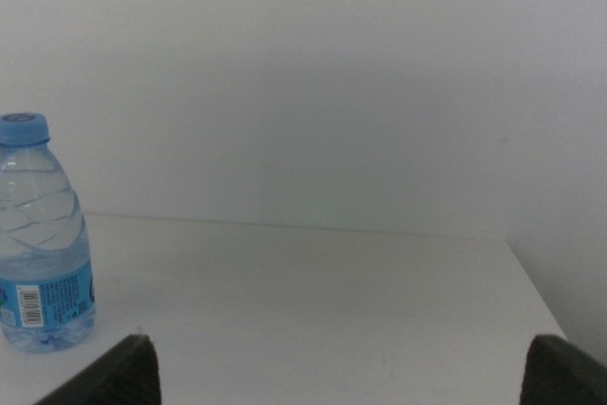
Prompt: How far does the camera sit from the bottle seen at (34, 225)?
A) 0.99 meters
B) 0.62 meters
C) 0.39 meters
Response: C

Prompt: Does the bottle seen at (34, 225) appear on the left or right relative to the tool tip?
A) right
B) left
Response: B

